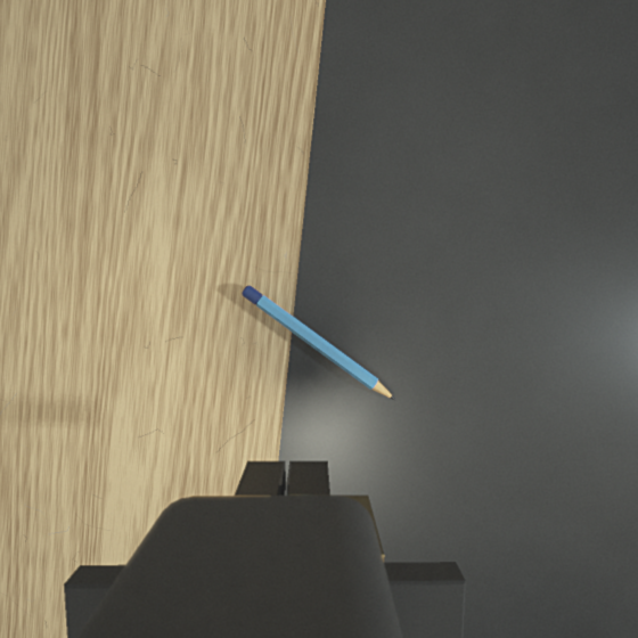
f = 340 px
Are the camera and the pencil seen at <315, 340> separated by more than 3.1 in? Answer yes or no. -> Yes.
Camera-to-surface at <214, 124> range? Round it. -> 7 in.
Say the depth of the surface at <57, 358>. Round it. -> 7 in.
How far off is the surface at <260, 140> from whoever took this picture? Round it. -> 7 in.
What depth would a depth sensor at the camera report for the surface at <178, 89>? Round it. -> 7 in.
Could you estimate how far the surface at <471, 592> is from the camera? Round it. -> 8 in.
